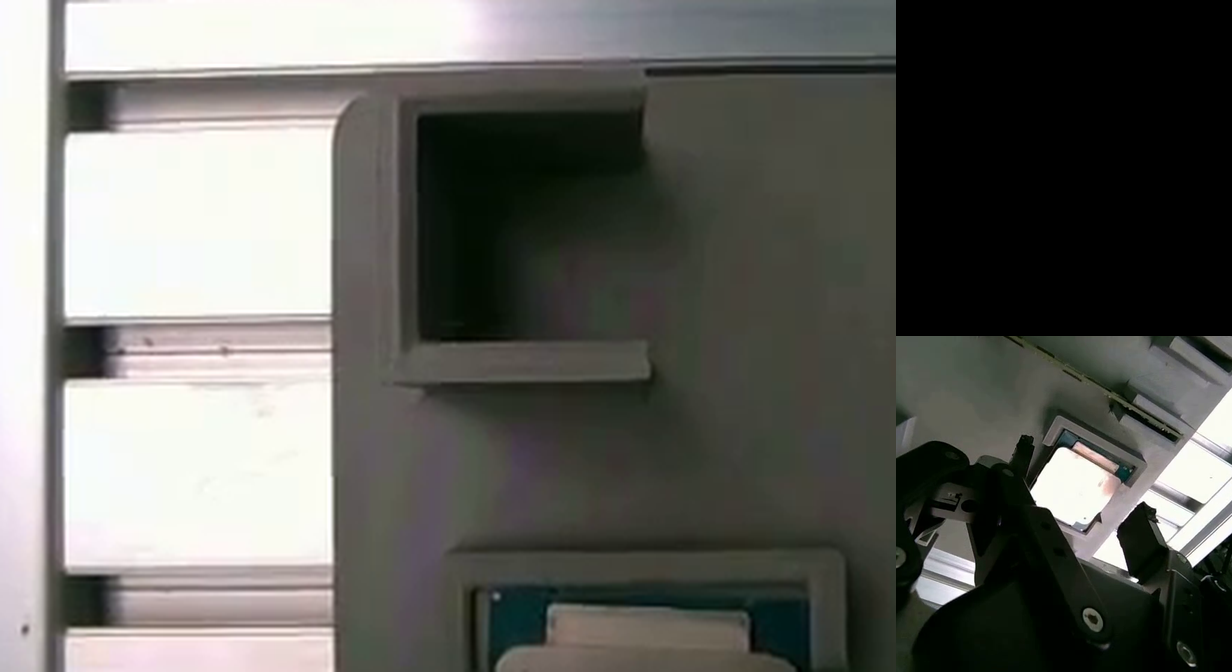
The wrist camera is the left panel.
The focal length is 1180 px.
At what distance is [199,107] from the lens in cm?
19.9

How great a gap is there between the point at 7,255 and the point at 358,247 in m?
0.059

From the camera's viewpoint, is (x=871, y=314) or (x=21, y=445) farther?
(x=21, y=445)

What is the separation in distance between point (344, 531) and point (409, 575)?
12 millimetres

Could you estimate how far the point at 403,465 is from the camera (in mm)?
181

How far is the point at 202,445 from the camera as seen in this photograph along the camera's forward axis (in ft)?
0.632

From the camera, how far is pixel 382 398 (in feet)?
0.600

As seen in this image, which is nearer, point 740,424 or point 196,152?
point 740,424

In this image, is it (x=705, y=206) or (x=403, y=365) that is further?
(x=705, y=206)

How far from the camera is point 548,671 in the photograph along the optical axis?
0.532 ft

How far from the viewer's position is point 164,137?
7.73 inches

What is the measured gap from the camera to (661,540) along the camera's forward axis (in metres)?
0.175

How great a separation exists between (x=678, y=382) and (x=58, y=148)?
0.108 meters

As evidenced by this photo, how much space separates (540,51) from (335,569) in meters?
0.088

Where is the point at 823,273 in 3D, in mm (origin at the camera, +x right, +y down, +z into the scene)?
(57, -9, 175)

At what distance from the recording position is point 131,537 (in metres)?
0.194

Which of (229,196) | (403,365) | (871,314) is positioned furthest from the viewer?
(229,196)

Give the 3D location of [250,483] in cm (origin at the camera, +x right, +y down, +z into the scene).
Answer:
(-3.1, 2.4, 19.2)

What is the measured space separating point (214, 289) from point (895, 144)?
110 mm

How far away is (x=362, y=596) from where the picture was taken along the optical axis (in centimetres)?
18.1

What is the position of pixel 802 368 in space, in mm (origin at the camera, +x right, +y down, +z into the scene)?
(54, 5, 174)

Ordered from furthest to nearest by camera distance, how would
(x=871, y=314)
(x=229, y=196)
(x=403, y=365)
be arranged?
1. (x=229, y=196)
2. (x=871, y=314)
3. (x=403, y=365)

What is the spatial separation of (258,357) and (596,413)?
56 mm
